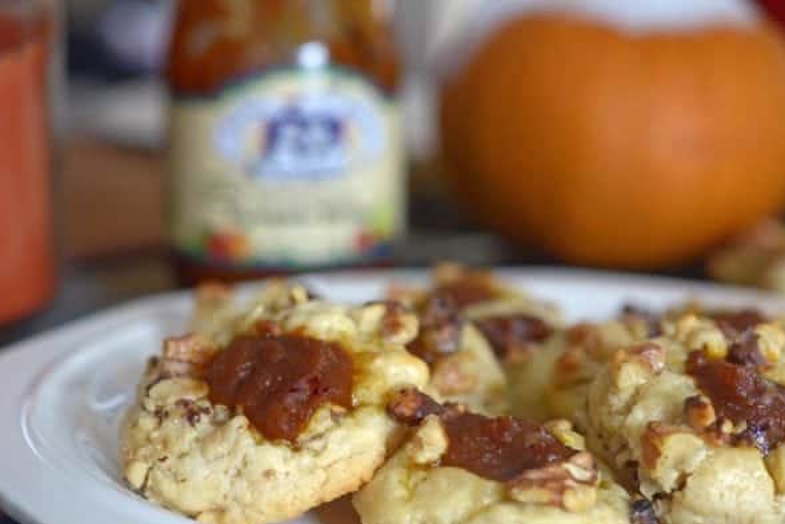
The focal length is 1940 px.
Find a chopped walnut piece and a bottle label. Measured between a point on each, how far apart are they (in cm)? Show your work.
Chopped walnut piece: pixel (559, 484), depth ≈ 34.5 cm
Bottle label: pixel (285, 172), depth ≈ 52.5 cm
Difference across the image ≈ 9.1 cm
Depth difference = 52.5 - 34.5 = 18.0 cm
Total distance = √(difference across the image² + depth difference²) = √(9.1² + 18.0²) = 20.2 cm
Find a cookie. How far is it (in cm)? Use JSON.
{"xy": [268, 407], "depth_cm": 36.4}
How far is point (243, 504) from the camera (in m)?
0.355
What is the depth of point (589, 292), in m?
0.510
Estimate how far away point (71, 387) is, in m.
0.420
